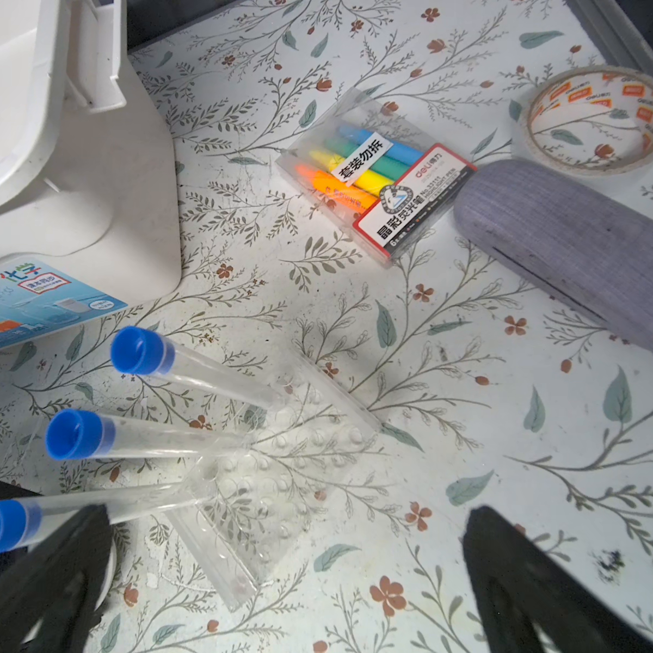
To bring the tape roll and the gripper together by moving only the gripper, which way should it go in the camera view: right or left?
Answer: right
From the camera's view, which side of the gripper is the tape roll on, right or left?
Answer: right
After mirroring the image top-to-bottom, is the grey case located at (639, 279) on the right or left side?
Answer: right
